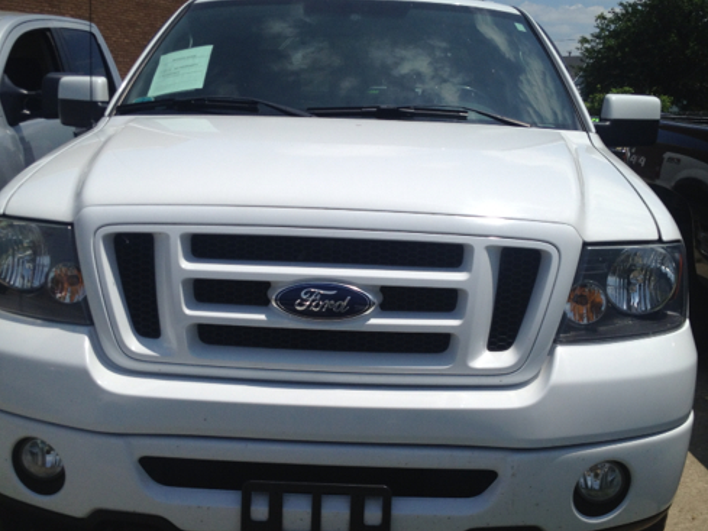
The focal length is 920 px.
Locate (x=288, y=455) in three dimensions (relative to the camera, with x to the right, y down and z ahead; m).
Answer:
(-0.15, 0.42, 2.04)

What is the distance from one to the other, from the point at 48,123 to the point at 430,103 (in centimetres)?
302

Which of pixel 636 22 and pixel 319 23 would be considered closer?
pixel 319 23

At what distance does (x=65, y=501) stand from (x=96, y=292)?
491 mm

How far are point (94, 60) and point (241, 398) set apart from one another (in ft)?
16.2

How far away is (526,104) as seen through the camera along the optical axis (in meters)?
3.40

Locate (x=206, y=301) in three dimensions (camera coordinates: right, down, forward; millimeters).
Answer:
(-342, 84, 2138)

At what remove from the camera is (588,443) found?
2084mm

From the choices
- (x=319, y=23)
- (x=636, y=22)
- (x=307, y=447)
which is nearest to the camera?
(x=307, y=447)

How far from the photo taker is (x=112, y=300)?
2.12 meters

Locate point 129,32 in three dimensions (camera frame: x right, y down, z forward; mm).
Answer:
(-5960, -6188, 24746)

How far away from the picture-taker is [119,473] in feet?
6.78

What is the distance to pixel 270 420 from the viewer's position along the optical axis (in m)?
2.03

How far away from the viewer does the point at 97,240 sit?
7.01 feet

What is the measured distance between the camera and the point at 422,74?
3.45 metres

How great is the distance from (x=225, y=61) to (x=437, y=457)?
2007 mm

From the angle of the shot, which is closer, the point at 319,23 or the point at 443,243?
the point at 443,243

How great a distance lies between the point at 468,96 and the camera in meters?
3.39

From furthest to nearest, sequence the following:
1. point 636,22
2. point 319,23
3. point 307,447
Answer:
point 636,22
point 319,23
point 307,447

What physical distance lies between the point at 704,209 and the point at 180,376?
339 centimetres

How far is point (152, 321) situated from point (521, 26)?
2.35 meters

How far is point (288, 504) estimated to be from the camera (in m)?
2.05
